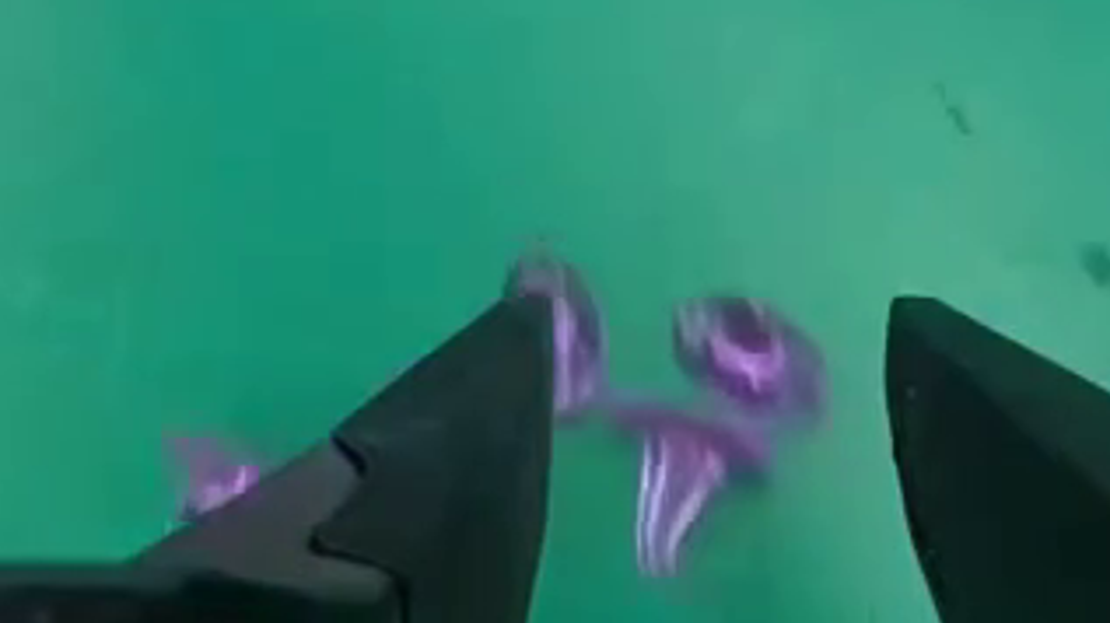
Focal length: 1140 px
measured depth of the purple hat-shaped trinket @ (744, 351):
6.5 inches
the purple hat-shaped trinket @ (744, 351) grip opening:
0.6 inches
the purple hat-shaped trinket @ (744, 351) long side:
1.0 inches
the purple hat-shaped trinket @ (744, 351)–the tiny purple cone-shaped trinket @ (544, 271) distance:
1.3 inches
camera depth of the tiny purple cone-shaped trinket @ (544, 271):
6.8 inches
